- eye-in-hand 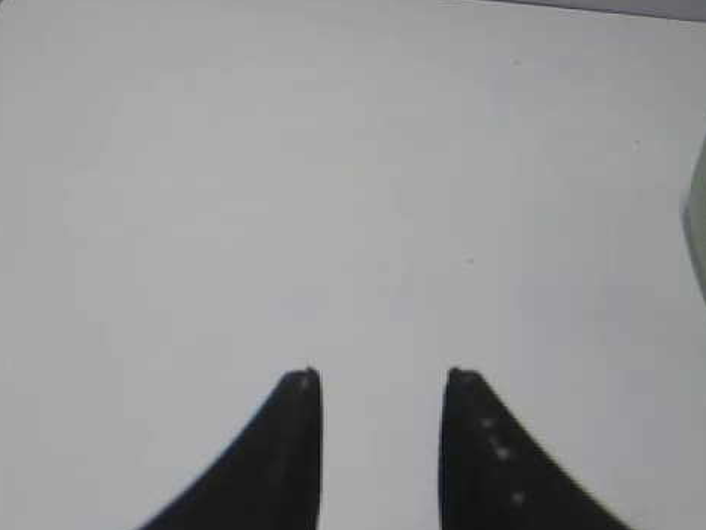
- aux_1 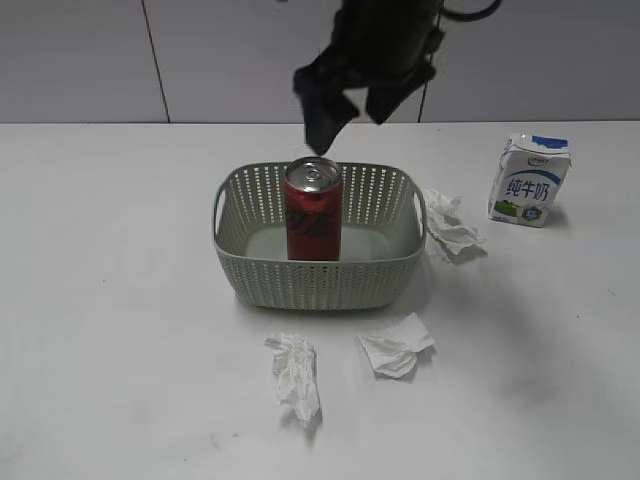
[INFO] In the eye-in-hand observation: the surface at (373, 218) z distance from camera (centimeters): 44.6
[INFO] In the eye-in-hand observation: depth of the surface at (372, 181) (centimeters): 46.8
